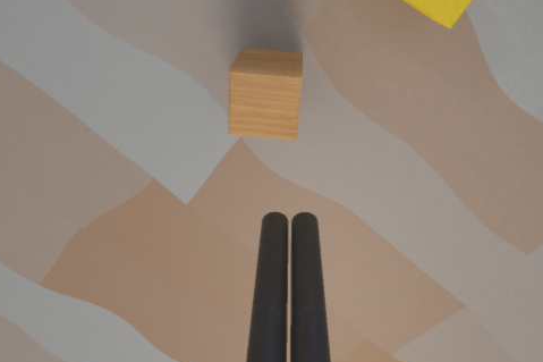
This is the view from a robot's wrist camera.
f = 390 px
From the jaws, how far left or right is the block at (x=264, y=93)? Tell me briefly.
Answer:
Something like 10 mm to the left.
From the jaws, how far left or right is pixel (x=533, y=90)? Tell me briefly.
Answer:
Something like 123 mm to the right.
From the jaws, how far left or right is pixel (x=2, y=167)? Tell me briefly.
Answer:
Something like 163 mm to the left.
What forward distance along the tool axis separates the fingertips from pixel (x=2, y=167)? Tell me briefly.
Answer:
97 mm along the approach axis.
